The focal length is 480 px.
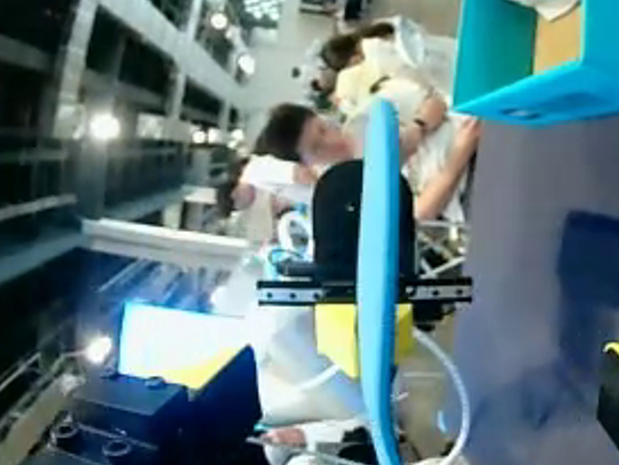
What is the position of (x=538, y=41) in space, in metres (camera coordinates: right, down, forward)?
(0.361, -0.308, 0.661)

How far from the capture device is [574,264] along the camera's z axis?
0.548m

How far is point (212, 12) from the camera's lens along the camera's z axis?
7.582m

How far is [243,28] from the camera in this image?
25.038ft

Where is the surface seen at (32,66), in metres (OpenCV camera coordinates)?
(-3.536, -1.823, 4.925)

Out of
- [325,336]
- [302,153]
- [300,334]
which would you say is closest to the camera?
[325,336]

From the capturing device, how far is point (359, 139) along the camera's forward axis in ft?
5.459

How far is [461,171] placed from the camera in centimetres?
150.0

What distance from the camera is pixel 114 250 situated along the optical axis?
688.2cm

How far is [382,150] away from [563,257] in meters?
0.521

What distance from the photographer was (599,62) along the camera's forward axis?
330mm

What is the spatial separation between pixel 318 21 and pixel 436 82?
5.942 metres

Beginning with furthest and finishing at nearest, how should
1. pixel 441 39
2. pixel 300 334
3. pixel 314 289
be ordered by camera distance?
pixel 441 39 > pixel 300 334 > pixel 314 289

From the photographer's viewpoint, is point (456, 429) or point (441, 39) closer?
point (456, 429)

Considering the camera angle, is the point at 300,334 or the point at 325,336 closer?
the point at 325,336

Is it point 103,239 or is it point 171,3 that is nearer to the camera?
point 103,239

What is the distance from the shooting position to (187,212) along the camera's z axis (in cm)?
791.1

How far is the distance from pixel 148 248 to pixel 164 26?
360.6cm

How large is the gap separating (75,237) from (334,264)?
7004mm

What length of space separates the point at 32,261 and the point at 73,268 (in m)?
1.228

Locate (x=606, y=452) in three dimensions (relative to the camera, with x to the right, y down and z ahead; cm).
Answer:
(31.9, 26.9, 43.1)

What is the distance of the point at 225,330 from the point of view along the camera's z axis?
6.570 ft

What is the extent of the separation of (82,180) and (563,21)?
7.197 meters
